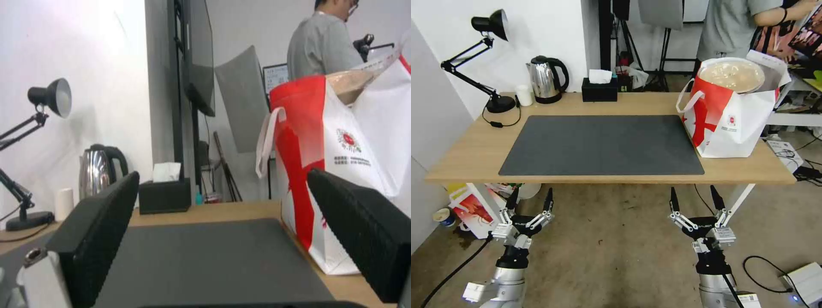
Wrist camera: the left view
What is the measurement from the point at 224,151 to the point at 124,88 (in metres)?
2.41

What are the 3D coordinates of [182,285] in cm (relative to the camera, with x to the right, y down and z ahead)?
(-4.5, 17.2, 37.6)

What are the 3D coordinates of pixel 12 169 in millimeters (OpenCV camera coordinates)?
(-1013, 41, 1079)

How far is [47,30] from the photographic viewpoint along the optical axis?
1.02 m

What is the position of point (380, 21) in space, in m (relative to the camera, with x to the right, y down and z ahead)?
(2.122, -1.258, 2.544)

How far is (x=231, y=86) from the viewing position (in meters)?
1.87

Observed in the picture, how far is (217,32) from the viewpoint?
9.909ft

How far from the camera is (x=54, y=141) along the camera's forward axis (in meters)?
1.04

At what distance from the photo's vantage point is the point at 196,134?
1.57m

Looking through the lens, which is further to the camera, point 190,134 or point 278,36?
point 278,36

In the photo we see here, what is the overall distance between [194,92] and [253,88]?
0.86 meters

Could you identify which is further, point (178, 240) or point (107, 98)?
point (107, 98)

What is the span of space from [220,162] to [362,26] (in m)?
2.19

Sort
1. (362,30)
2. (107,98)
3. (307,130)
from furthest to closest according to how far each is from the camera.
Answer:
(362,30) → (107,98) → (307,130)

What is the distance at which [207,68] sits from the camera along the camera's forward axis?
4.433 ft

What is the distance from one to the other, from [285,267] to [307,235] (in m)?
0.07

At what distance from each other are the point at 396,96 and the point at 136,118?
0.90 meters

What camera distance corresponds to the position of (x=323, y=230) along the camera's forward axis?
0.38 meters

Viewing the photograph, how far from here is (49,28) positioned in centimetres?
102.2

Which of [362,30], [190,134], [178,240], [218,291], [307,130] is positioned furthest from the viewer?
[362,30]

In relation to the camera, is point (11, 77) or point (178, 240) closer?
point (178, 240)

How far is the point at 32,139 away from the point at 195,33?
0.91 metres

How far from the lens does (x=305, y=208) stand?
0.41 meters
